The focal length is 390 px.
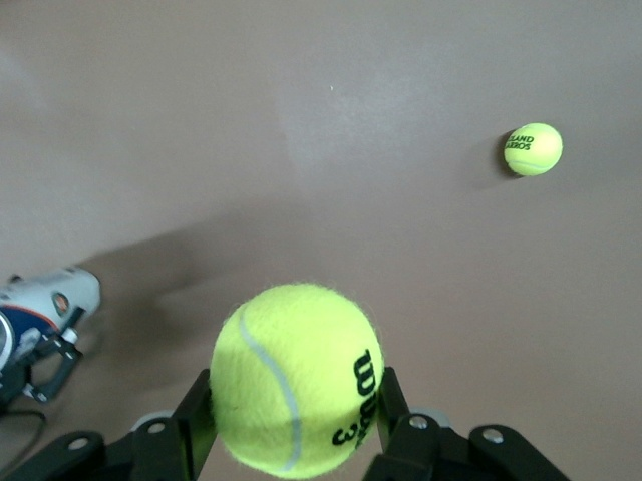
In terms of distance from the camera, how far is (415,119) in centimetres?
52.5

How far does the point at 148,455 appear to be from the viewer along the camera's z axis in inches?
3.87

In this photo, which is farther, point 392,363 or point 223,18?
point 392,363

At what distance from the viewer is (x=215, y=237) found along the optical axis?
1.756 ft

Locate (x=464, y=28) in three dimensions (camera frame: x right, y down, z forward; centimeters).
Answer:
(18.7, -28.2, 50.7)

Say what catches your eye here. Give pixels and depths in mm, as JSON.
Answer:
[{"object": "tennis ball", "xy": [297, 377], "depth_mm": 117}]

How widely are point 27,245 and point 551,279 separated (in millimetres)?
750

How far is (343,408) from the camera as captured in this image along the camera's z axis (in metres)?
0.119

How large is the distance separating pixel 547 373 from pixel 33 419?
0.790 metres

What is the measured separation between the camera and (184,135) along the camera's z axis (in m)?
0.506

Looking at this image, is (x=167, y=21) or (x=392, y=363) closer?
(x=167, y=21)

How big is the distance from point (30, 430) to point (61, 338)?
0.266 meters

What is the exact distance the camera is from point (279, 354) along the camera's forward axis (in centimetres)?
11.9

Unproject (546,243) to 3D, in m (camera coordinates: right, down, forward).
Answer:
(0.332, 0.001, 0.574)

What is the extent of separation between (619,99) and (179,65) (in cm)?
60.2

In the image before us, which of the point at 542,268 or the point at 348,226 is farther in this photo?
the point at 542,268

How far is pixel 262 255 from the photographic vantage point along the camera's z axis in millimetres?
545

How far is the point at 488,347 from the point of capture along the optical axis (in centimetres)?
60.0
